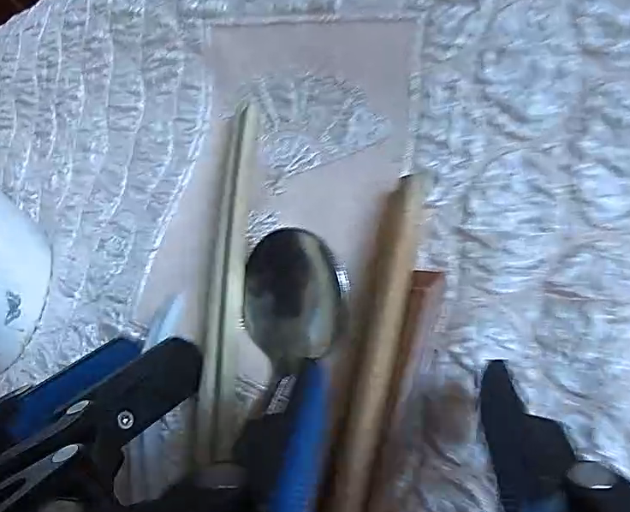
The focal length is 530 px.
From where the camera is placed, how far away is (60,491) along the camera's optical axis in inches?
3.48

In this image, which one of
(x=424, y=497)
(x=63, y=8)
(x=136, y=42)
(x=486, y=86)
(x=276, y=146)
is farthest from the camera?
(x=63, y=8)

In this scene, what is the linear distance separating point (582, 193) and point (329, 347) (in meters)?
0.083

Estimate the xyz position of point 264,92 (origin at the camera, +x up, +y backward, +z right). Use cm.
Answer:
(6.2, -19.6, -2.0)

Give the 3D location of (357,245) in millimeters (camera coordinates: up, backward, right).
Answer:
(3, -160, 13)

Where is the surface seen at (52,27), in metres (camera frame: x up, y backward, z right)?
(0.137, -0.277, -0.167)

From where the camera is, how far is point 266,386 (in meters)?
0.158

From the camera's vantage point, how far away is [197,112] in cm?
21.8

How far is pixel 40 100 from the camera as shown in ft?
0.944

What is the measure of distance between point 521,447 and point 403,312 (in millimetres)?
65

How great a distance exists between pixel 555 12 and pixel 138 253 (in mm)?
177

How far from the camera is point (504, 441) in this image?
0.292 ft

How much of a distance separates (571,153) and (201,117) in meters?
0.149

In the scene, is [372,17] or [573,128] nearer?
[573,128]

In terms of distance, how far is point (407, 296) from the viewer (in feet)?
0.483

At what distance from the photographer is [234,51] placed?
202 millimetres

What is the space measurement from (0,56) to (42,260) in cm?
18.7

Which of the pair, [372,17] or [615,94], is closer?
[615,94]

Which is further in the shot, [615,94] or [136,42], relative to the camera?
[136,42]

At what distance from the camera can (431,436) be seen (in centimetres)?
12.9

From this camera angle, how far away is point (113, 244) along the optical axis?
222mm

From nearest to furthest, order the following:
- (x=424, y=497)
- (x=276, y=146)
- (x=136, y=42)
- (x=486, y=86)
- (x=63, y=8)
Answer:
1. (x=424, y=497)
2. (x=486, y=86)
3. (x=276, y=146)
4. (x=136, y=42)
5. (x=63, y=8)

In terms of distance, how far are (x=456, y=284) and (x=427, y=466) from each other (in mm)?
50
